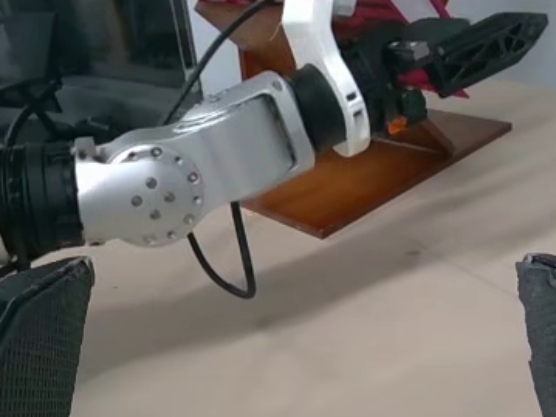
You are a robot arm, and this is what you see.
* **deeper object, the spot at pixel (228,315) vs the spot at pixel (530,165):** spot at pixel (530,165)
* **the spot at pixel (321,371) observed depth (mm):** 367
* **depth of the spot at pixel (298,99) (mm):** 333
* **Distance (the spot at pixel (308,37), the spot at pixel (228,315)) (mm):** 200
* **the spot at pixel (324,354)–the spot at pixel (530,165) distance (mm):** 322
